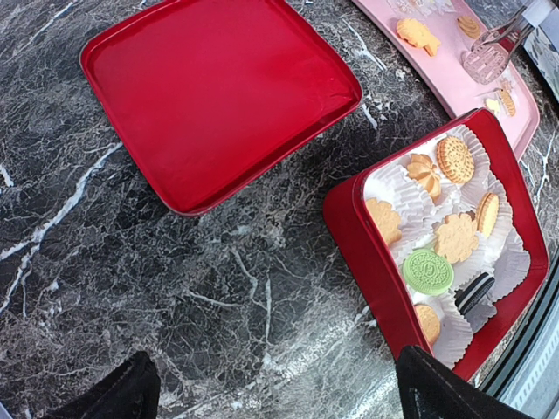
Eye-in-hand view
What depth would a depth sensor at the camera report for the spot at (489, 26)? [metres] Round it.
About 0.34 meters

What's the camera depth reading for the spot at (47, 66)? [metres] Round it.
About 0.19 meters

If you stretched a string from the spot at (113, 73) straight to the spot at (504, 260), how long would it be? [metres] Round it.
About 0.40 meters

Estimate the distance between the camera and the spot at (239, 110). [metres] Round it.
About 0.22 meters

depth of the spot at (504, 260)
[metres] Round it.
About 0.24 meters

